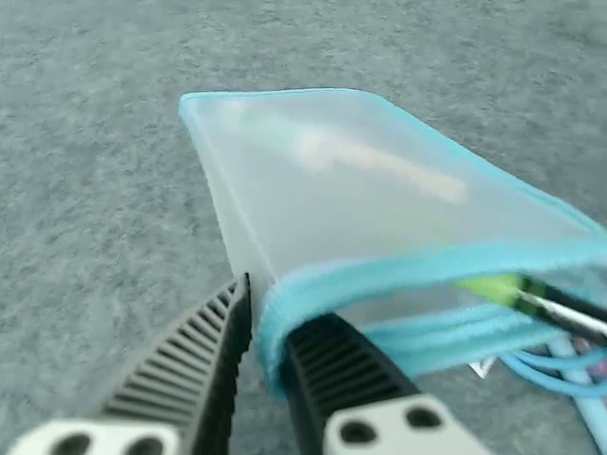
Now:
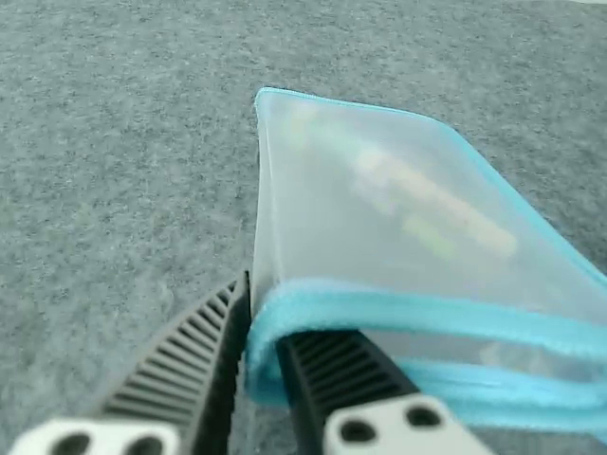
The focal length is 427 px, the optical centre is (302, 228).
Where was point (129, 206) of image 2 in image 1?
[76, 224]
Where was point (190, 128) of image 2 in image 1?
[135, 138]
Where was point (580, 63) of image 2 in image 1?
[526, 37]
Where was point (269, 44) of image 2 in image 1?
[213, 45]
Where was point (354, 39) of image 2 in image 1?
[299, 33]
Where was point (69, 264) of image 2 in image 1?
[16, 291]
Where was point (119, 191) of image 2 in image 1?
[65, 209]
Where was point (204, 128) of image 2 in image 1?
[150, 137]
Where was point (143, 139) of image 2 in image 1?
[88, 155]
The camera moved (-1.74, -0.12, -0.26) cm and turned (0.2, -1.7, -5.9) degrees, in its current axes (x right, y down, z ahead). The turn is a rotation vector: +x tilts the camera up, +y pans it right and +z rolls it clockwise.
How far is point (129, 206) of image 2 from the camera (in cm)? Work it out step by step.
In image 1: (76, 224)
Lens distortion: small
Corrected for the turn = (76, 224) rotated by (-0.2, 1.7, 5.9) degrees = (93, 203)
Parallax in x = 93 - 129 = -36 px
Pixels from centre = 93 - 302 = -209 px
Depth = (focal length * move right - pixels from centre * move ahead) / parallax = (427 * (-1.74) - (-209) * (-0.26)) / (-36) = (-742.98 - 54.34) / (-36) = -797.32 / (-36) = 22.1 cm
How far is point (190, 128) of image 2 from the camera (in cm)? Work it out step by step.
In image 1: (135, 138)
Lens distortion: small
Corrected for the turn = (135, 138) rotated by (-0.2, 1.7, 5.9) degrees = (159, 125)
Parallax in x = 159 - 190 = -31 px
Pixels from centre = 159 - 302 = -143 px
Depth = (focal length * move right - pixels from centre * move ahead) / parallax = (427 * (-1.74) - (-143) * (-0.26)) / (-31) = (-742.98 - 37.18) / (-31) = -780.16 / (-31) = 25.2 cm
